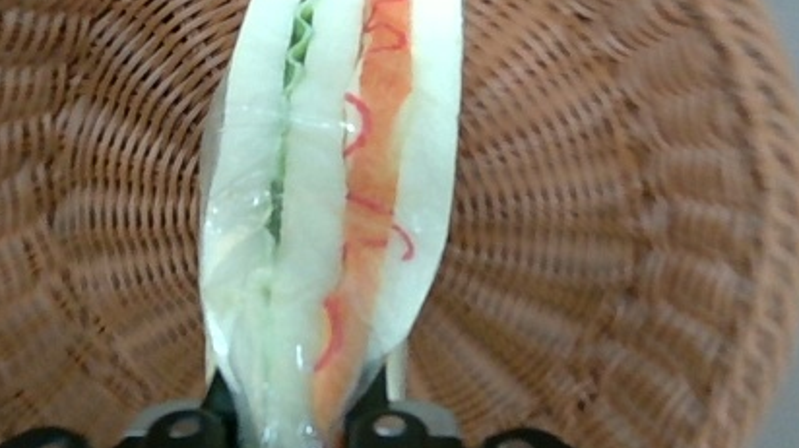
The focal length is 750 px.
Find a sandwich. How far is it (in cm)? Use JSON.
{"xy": [332, 179], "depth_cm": 15.2}
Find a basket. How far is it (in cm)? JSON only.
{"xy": [33, 140], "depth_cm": 27.5}
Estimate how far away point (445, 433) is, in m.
0.12
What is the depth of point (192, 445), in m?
0.11
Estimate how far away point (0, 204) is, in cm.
27.0
